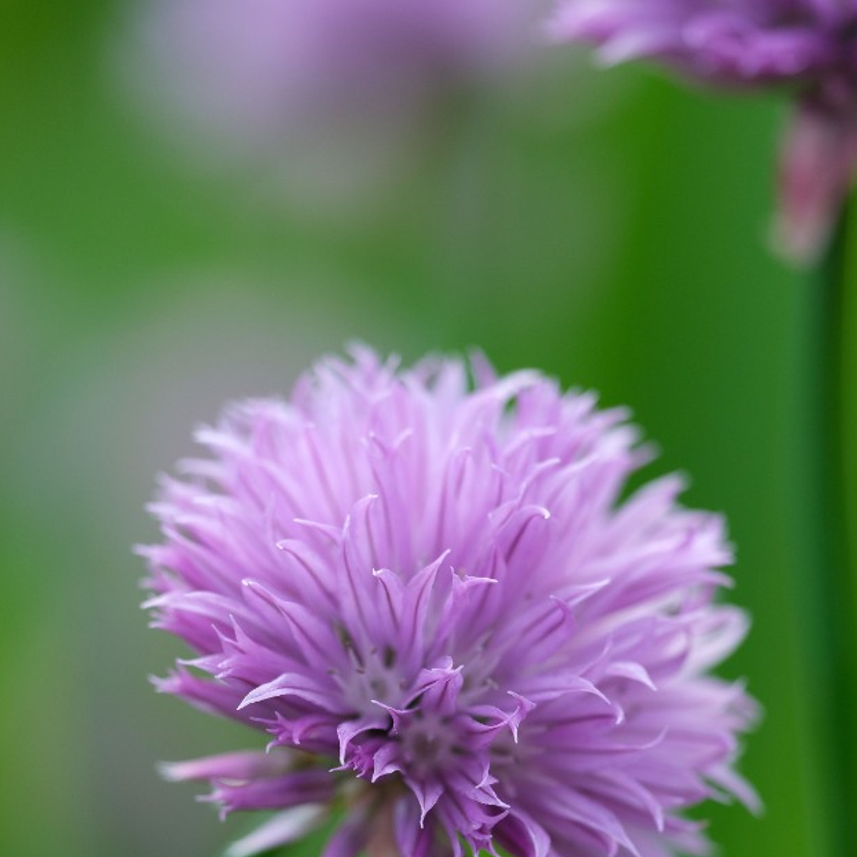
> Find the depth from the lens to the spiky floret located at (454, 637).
17.4 centimeters.
